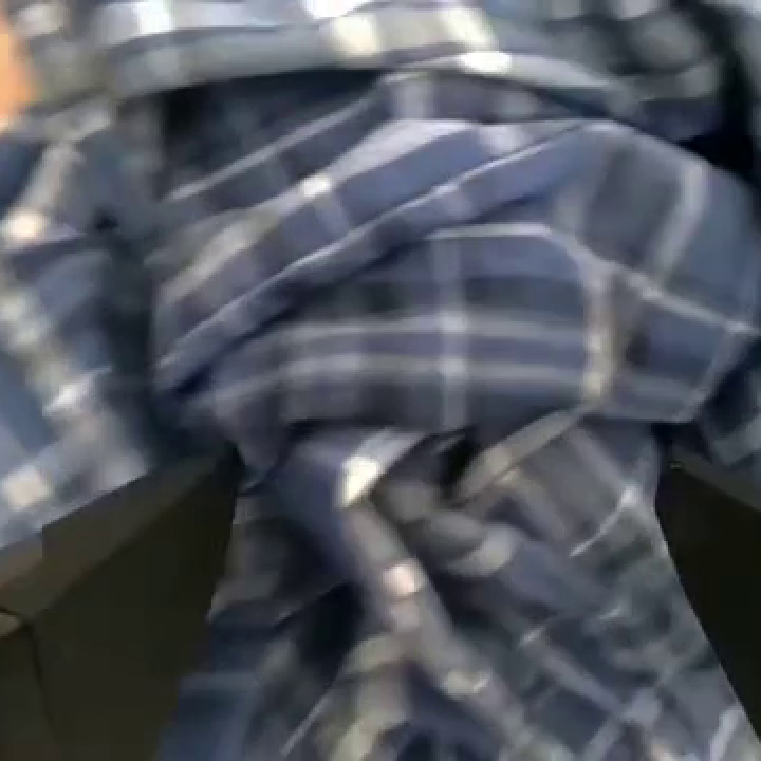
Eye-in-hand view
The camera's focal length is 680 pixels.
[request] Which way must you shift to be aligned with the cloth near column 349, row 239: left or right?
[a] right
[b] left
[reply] [b]
